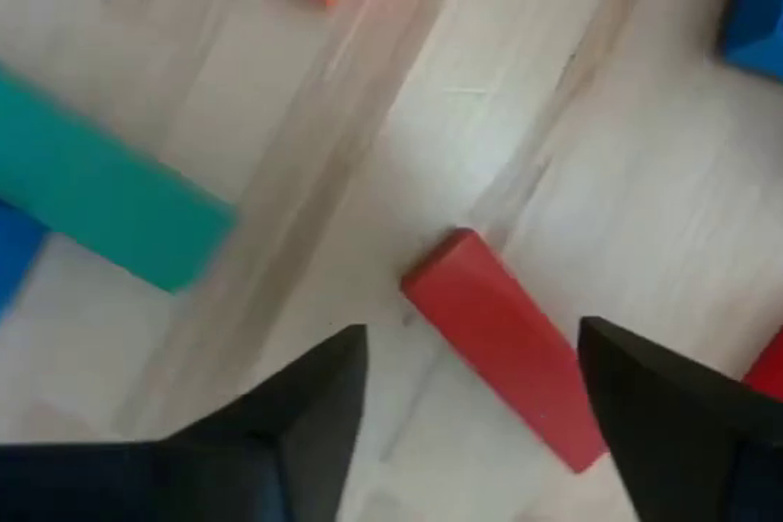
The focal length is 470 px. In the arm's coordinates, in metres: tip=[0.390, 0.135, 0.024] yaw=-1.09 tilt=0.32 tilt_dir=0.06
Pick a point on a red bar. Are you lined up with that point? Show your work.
Red bar: at (505, 348)
Spot straight below the gripper: (457, 328)
Offset right in the image ≈ 0.014 m
Offset up in the image ≈ -0.006 m
Image right, in the arm's axes = (cos(yaw), sin(yaw)) = (cos(-1.09), sin(-1.09)) = (0.462, -0.887)
Image up, in the arm's axes = (-sin(yaw), cos(yaw)) = (0.887, 0.462)
Move = offset right × image right + offset up × image up = 0.014 × (0.462, -0.887) + (-0.006) × (0.887, 0.462) = (0.001, -0.015) m
New position = tip + move = (0.390, 0.135) + (0.001, -0.015) = (0.391, 0.120) m
Length of the move = √(0.001² + (-0.015)²) = 0.015 m
Lined up (within 0.02 m)? 0.015 < 0.02, so yes
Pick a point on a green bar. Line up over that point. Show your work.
Green bar: at (84, 174)
Spot straight below the gripper: (457, 328)
Offset right in the image ≈ -0.086 m
Offset up in the image ≈ 0.038 m
Image right, in the arm's axes = (cos(yaw), sin(yaw)) = (cos(-1.09), sin(-1.09)) = (0.462, -0.887)
Image up, in the arm's axes = (-sin(yaw), cos(yaw)) = (0.887, 0.462)
Move = offset right × image right + offset up × image up = -0.086 × (0.462, -0.887) + 0.038 × (0.887, 0.462) = (-0.006, 0.094) m
New position = tip + move = (0.390, 0.135) + (-0.006, 0.094) = (0.384, 0.229) m
Length of the move = √((-0.006)² + 0.094²) = 0.094 m
Lined up before the move (within 0.02 m)? 0.094 ≥ 0.02, so no
